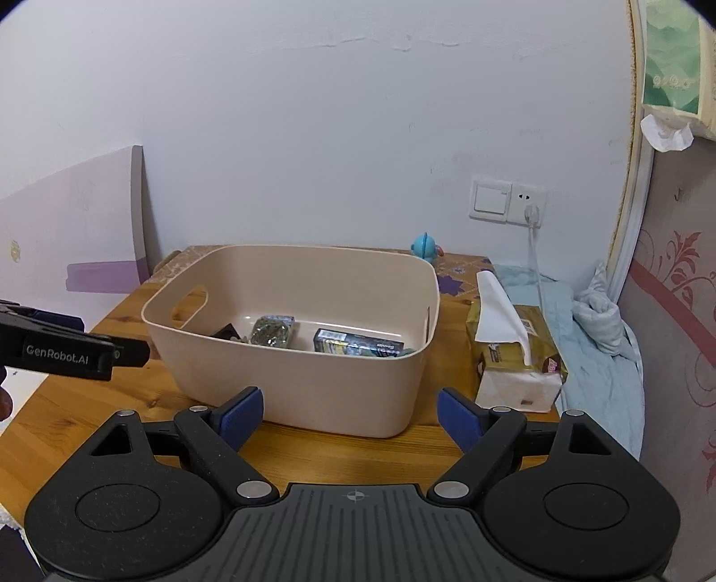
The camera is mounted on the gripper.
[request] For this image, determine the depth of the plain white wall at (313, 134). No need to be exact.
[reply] 0.61 meters
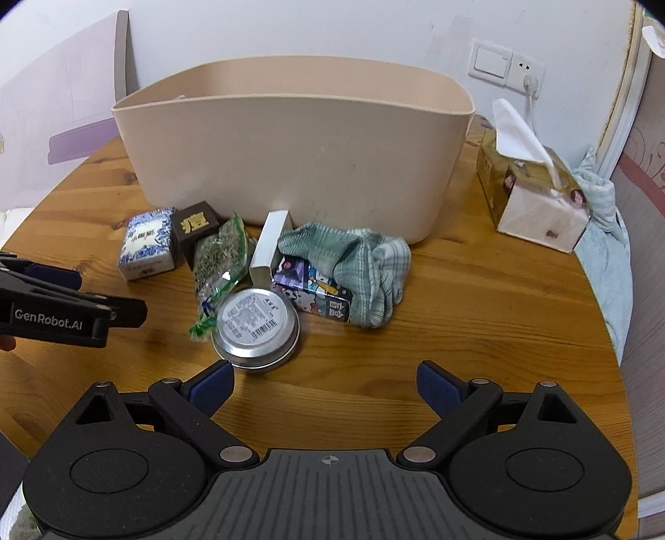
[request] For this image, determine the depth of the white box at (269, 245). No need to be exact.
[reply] 0.19 meters
